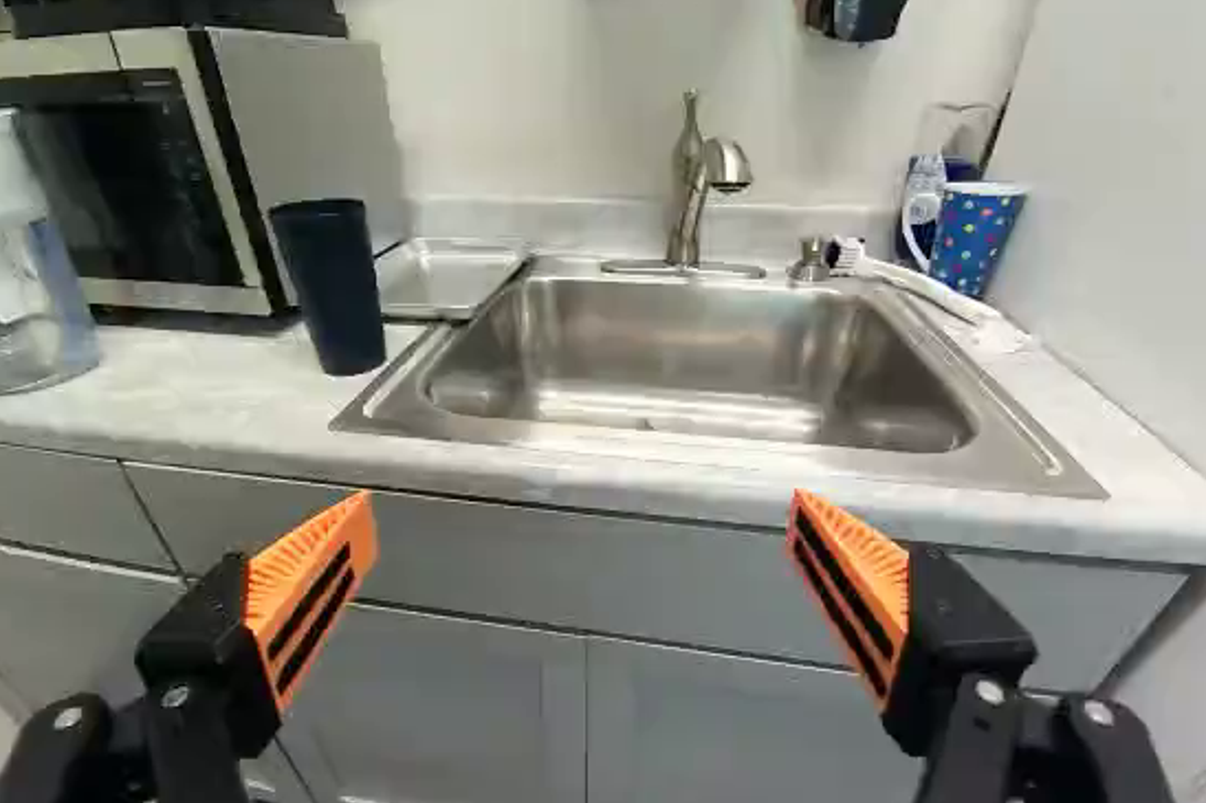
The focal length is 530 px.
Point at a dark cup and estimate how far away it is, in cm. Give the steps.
Pixel: (324, 238)
Endpoints: (297, 293), (375, 279)
Apparent span = √((375 - 297)² + (293 - 279)²) = 79 px
Real span ≈ 7.5 cm
Distance from the camera = focal length × real span / apparent span = 530 × 7.5 / 79 = 50.3 cm
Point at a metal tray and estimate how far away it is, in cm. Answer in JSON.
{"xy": [436, 278], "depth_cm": 81.5}
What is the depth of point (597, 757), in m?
0.638
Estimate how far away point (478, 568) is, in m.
0.501
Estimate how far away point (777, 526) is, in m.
0.420
